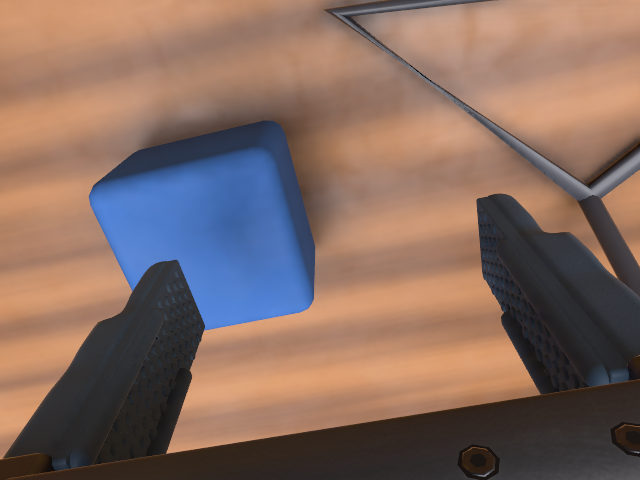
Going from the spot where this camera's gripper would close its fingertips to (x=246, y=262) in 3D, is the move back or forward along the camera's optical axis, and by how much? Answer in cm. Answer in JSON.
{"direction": "forward", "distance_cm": 4.7}

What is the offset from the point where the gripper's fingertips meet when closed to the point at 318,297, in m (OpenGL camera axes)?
(-0.004, -0.025, -0.127)

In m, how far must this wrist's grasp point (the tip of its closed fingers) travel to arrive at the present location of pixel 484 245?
0.048

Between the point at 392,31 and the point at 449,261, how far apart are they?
127mm

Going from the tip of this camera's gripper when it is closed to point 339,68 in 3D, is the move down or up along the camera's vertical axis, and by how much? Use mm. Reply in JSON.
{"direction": "up", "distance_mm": 89}

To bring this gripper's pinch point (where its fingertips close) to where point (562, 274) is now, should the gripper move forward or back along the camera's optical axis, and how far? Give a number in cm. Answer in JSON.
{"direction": "back", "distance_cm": 5.4}

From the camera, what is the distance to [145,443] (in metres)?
0.111

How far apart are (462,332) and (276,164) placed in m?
0.171

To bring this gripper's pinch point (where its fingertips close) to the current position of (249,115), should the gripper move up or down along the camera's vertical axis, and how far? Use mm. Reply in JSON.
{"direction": "up", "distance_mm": 70}

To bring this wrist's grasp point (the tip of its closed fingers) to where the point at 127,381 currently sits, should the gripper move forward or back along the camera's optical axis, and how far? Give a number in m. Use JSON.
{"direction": "back", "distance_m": 0.048}

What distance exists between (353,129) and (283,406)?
7.60 inches

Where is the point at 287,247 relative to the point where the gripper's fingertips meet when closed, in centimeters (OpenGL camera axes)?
(-1.7, 0.6, -4.5)

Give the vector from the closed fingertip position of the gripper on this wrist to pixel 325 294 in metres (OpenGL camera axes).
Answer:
(0.000, -0.024, -0.126)

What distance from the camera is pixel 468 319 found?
0.287 m

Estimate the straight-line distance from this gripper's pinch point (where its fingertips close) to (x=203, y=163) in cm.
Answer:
7.0

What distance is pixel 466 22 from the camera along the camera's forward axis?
213 millimetres

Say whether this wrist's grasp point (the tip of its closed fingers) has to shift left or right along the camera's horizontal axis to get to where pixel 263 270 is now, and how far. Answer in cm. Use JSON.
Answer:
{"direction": "left", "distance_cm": 2.8}

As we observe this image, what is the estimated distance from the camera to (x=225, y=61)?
8.69 inches

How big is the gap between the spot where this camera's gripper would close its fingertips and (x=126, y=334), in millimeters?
64

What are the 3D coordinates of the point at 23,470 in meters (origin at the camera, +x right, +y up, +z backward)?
(-0.052, -0.040, -0.083)
